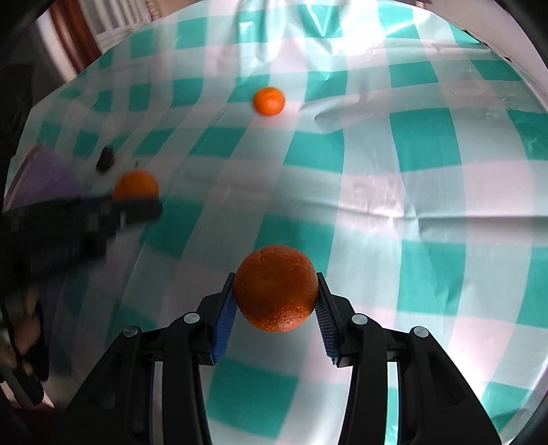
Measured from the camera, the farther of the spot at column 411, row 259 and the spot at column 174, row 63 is the spot at column 174, row 63.
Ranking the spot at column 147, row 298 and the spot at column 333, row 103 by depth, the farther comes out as the spot at column 333, row 103.
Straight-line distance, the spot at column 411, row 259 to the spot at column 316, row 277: 3.5 in.
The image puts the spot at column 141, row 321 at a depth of 5.3 in.
